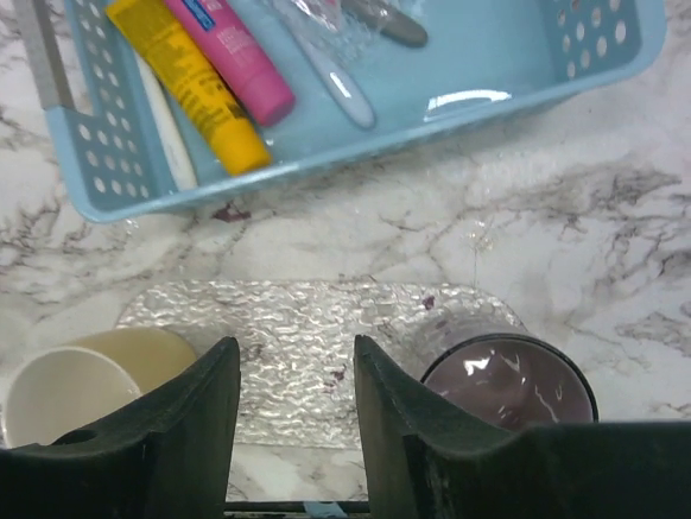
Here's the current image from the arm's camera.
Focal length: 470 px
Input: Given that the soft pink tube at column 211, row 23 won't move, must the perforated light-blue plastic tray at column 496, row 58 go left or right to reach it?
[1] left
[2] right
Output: [1] left
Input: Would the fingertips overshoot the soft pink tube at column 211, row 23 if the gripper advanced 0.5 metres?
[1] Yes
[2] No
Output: [1] Yes
